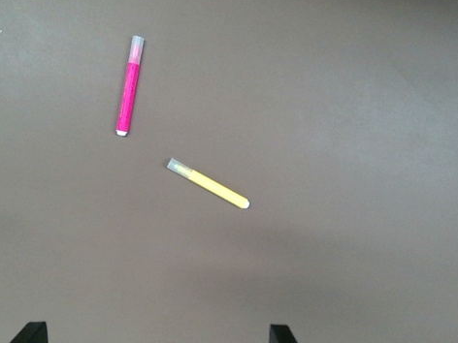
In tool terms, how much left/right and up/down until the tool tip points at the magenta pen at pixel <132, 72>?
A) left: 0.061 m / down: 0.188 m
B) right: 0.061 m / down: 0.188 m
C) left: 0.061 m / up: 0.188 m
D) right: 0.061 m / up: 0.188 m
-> C
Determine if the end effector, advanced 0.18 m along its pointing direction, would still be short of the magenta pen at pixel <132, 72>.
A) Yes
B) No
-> A
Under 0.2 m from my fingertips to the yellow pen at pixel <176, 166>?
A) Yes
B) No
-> B
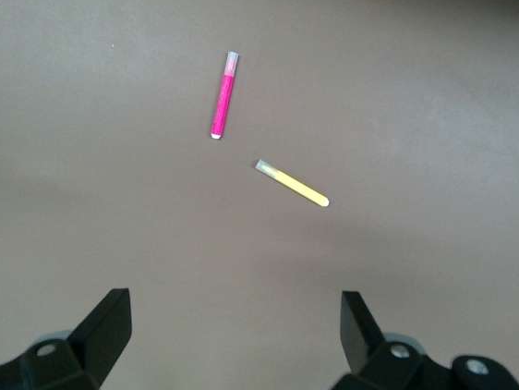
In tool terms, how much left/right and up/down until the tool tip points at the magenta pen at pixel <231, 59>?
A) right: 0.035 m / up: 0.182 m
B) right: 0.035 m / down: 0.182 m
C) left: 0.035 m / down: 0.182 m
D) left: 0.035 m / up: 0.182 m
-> D
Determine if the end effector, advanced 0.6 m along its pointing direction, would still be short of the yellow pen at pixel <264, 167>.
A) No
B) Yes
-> A
